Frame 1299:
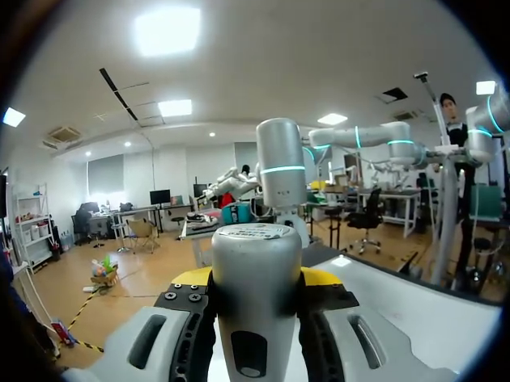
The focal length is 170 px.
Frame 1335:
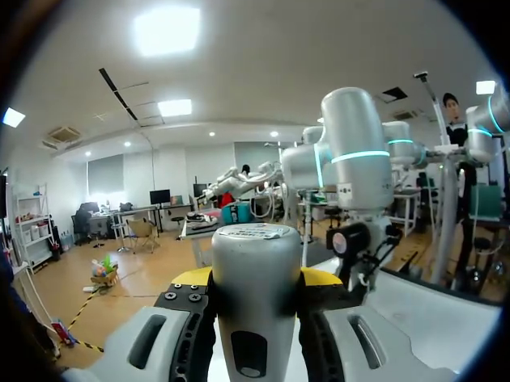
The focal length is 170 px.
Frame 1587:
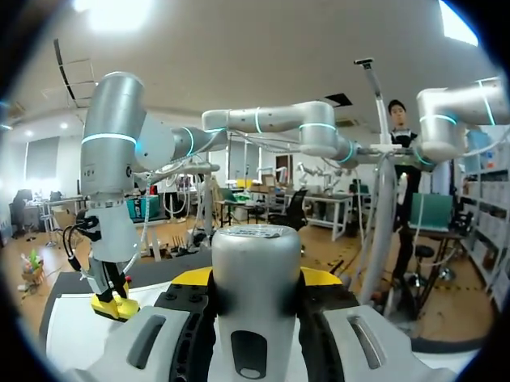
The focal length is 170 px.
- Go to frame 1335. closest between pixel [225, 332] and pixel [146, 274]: pixel [225, 332]
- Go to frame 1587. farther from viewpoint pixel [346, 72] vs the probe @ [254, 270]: pixel [346, 72]
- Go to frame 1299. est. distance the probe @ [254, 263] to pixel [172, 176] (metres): 5.03
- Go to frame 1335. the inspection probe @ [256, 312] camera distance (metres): 0.07
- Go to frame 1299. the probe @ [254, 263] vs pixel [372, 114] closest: probe @ [254, 263]
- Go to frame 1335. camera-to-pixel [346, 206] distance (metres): 0.22
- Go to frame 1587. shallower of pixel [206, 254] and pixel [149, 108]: pixel [206, 254]
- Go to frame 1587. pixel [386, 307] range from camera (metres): 0.63
